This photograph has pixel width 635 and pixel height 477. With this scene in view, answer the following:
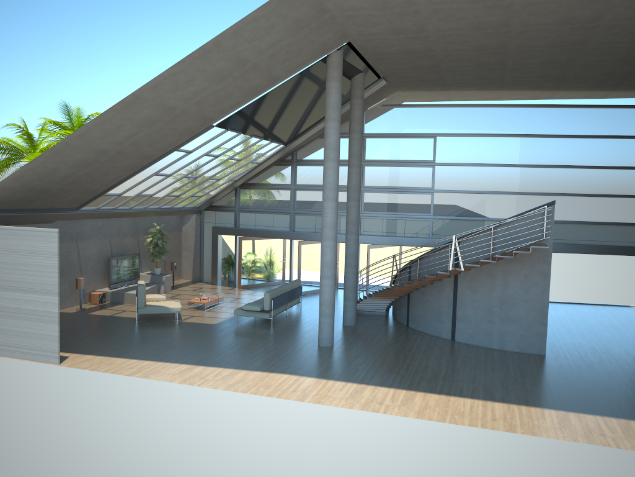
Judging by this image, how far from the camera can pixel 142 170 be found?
46.9 ft

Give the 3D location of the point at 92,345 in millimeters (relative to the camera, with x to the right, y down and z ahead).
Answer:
(-5182, 2459, 12643)

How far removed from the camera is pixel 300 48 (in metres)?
11.7

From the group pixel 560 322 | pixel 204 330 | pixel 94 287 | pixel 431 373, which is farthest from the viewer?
pixel 94 287

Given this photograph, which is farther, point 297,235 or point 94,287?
point 297,235

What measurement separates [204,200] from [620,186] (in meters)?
14.2

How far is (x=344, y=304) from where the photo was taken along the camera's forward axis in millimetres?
15402

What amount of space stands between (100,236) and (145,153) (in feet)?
18.3

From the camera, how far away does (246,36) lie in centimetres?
1015

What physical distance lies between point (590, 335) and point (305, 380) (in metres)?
8.83

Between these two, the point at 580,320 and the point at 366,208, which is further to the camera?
the point at 366,208

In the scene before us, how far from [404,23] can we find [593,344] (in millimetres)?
9331

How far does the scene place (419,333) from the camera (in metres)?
14.7

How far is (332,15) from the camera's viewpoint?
35.6ft

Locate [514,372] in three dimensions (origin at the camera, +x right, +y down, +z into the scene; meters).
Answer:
(4.13, 2.82, 11.55)

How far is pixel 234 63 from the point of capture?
10968 mm

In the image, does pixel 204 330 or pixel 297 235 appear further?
pixel 297 235

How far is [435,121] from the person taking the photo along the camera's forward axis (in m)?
18.3

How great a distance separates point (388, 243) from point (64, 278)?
33.6ft

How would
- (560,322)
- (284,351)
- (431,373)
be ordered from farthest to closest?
(560,322) > (284,351) > (431,373)

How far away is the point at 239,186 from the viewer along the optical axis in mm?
20888

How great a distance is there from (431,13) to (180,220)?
571 inches

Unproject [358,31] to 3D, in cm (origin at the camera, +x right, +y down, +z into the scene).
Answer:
(87, -444, 1181)
